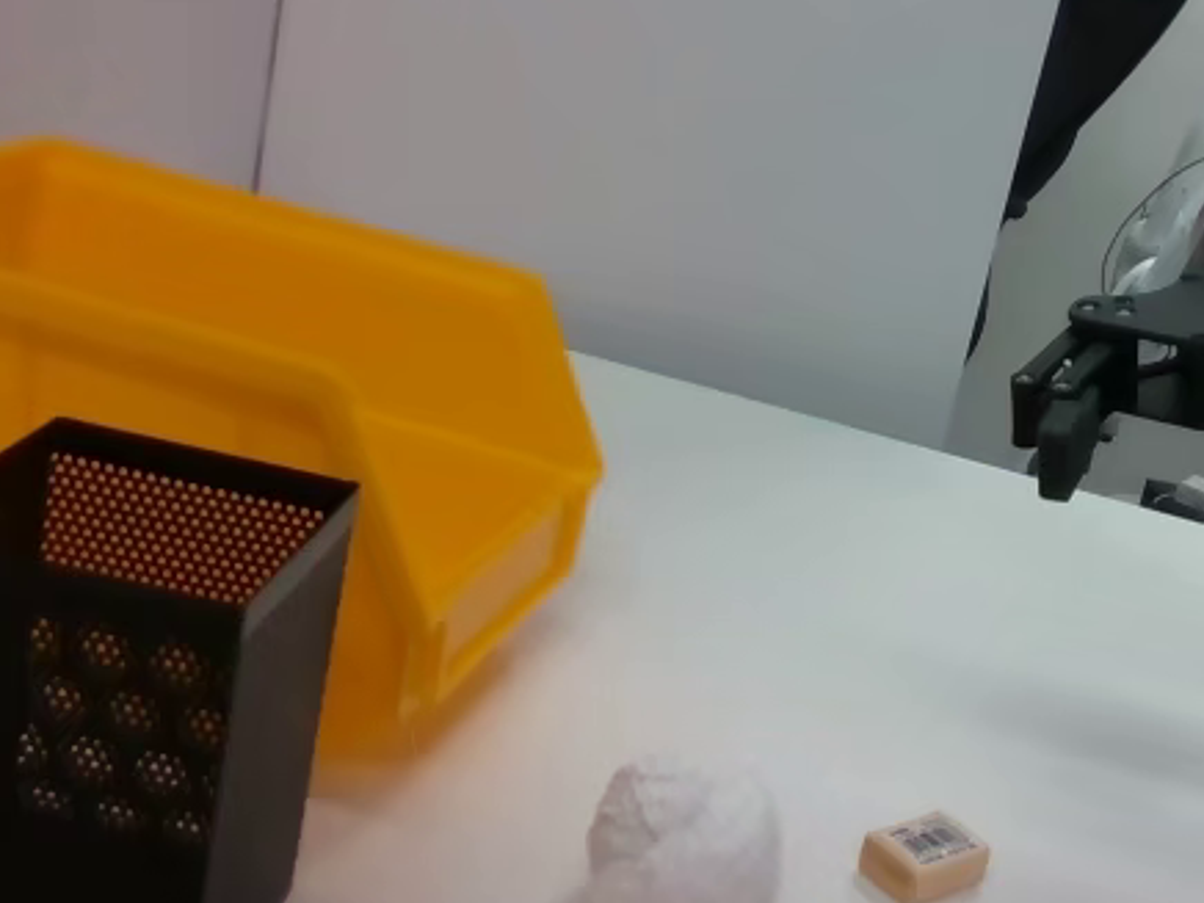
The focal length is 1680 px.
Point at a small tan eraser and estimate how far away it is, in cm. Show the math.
Pixel: (923, 857)
Opposite edges: (864, 878), (980, 842)
Span in pixels = √((980 − 864)² + (878 − 842)²) = 121 px
Real span ≈ 3.5 cm
Distance = focal length × real span ÷ span in pixels = 1680 × 3.5 ÷ 121 = 48.6 cm
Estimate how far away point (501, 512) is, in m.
0.56
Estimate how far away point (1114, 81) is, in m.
2.37
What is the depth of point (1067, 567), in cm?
73.7
